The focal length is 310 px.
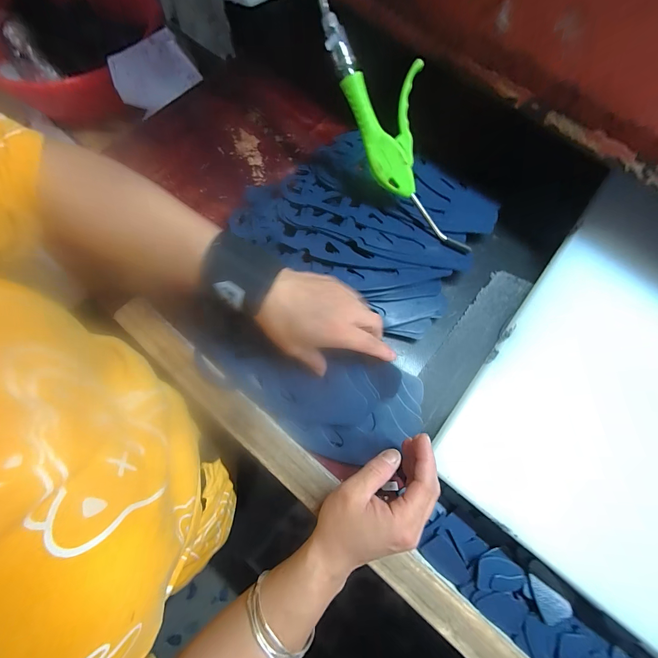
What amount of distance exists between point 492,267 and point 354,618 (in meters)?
1.141

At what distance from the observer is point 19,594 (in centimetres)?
12.5

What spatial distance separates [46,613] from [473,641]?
0.312m

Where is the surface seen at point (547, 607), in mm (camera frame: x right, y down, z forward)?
(195, 250, 270)

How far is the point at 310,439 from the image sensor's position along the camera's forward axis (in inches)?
12.48

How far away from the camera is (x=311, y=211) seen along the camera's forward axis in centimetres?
38.4

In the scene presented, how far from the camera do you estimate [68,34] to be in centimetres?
74.9

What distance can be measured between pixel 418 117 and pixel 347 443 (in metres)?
0.422

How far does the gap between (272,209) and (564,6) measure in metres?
0.325

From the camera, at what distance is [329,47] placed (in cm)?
32.6

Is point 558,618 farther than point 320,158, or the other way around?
point 320,158

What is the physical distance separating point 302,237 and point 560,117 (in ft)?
0.938

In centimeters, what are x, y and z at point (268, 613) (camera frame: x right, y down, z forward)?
(-4.6, 21.8, 22.8)

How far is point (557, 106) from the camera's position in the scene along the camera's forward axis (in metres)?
0.320

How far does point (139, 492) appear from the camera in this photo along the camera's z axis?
185 millimetres

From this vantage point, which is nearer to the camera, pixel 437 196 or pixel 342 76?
pixel 342 76

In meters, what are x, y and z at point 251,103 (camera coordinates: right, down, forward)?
(-0.117, -0.339, 0.481)

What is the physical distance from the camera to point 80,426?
182 mm

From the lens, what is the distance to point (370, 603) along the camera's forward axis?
929 millimetres

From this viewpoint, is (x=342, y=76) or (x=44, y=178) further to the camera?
(x=342, y=76)

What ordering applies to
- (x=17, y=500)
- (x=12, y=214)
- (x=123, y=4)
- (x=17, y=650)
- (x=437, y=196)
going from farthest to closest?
(x=123, y=4)
(x=437, y=196)
(x=12, y=214)
(x=17, y=500)
(x=17, y=650)

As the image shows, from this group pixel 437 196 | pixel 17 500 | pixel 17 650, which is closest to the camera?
pixel 17 650

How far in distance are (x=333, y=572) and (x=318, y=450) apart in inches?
4.16
